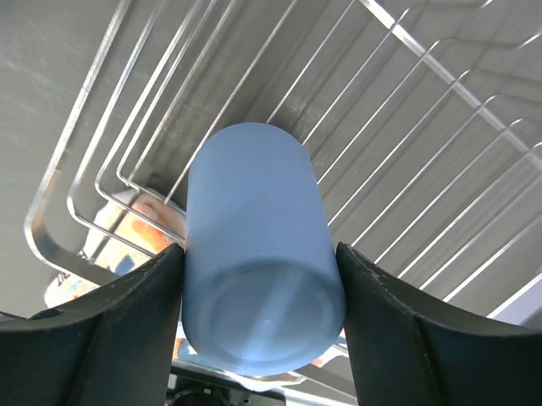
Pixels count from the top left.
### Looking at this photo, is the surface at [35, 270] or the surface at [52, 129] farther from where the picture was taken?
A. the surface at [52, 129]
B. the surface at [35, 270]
B

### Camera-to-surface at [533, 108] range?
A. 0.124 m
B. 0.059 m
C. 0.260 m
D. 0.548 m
C

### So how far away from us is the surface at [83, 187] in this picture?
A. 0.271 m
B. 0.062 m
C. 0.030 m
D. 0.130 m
A

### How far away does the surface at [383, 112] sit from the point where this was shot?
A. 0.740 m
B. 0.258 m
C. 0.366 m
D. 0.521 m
B

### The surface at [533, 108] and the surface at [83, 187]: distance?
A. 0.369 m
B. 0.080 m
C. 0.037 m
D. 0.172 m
A

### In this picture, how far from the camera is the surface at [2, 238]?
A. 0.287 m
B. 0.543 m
A

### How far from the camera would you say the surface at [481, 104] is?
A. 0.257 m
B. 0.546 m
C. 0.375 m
A

